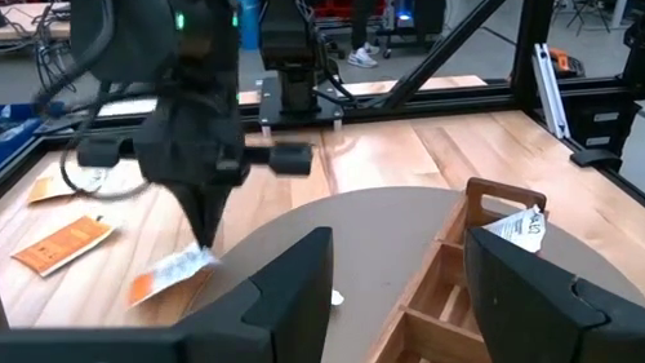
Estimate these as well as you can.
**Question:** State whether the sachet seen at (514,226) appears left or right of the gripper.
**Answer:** Right

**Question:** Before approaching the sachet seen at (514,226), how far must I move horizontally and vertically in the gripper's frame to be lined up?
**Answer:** 10.6 cm right, then 9.2 cm down

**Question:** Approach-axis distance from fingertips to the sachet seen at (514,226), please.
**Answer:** 19.4 cm

